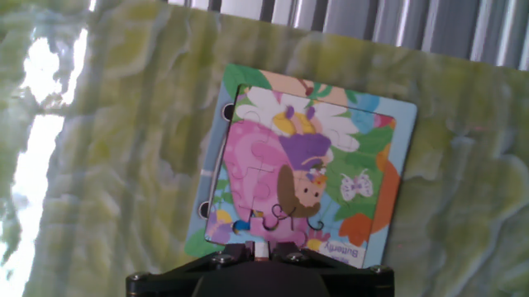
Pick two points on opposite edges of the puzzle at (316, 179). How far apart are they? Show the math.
True size ≈ 14.7 cm
Endpoints: (207, 156), (395, 197)
Size in pixels = √((395 - 207)² + (197 - 156)²) = 192 px
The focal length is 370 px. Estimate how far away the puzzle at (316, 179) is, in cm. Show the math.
Distance from the camera = focal length · true size / size in pixels = 370 · 14.7 / 192 = 28.3 cm
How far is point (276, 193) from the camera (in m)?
0.284
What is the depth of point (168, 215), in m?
0.288
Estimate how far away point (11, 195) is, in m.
0.286
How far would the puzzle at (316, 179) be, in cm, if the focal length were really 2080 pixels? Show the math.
Distance from the camera = focal length · true size / size in pixels = 2080 · 14.7 / 192 = 159.2 cm
